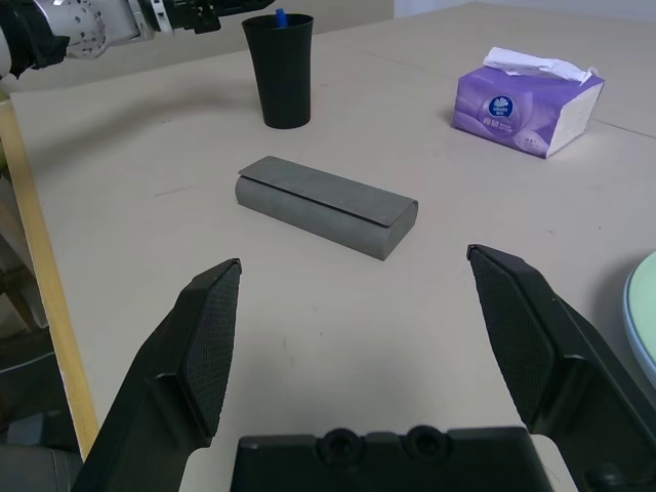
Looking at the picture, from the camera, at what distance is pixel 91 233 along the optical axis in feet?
1.175

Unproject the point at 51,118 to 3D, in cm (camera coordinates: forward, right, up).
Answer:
(56.8, -38.4, 18.0)

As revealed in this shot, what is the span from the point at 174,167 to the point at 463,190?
12.10 inches

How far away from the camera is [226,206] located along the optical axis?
0.385 m

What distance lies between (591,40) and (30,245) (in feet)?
3.243

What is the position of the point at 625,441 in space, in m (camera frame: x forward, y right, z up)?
(0.068, 0.052, -0.033)

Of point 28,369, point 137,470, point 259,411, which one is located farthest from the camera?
point 28,369

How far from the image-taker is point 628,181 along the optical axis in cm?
38.7

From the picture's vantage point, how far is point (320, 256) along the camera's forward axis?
323 millimetres

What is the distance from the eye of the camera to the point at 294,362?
0.248m

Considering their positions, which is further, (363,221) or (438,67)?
(438,67)

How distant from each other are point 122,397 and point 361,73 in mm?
681

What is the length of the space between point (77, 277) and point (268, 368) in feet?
0.594

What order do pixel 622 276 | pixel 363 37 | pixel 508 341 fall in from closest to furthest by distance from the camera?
pixel 508 341 → pixel 622 276 → pixel 363 37

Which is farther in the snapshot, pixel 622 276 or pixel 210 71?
pixel 210 71

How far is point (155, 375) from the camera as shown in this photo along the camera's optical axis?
0.079 meters

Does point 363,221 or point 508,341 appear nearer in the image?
point 508,341

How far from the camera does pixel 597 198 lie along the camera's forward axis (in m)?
0.368

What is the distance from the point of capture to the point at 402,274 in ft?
0.992

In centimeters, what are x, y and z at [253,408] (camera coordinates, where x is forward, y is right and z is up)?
(22.5, -3.8, -9.2)

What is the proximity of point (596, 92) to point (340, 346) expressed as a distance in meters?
0.398

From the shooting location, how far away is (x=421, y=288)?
290mm

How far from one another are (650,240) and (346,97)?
1.341ft
